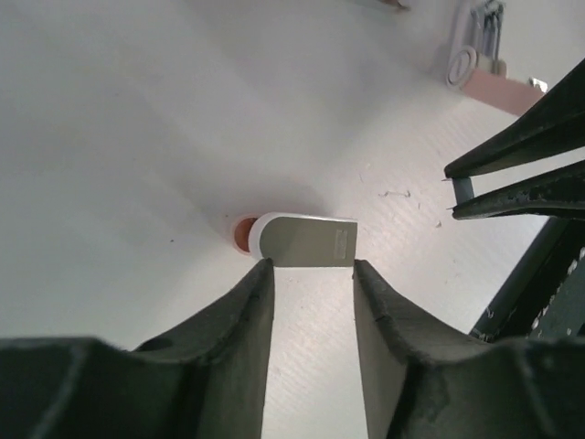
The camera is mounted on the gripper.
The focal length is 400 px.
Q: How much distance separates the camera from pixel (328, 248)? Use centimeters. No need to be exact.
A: ~20 centimeters
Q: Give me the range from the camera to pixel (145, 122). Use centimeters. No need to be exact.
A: ~21 centimeters
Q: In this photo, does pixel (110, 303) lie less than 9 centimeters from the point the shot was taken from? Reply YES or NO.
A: NO
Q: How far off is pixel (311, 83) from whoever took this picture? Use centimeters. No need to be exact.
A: ~23 centimeters
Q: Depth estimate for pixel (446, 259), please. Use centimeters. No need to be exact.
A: ~25 centimeters
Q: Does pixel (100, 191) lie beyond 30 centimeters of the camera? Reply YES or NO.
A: NO
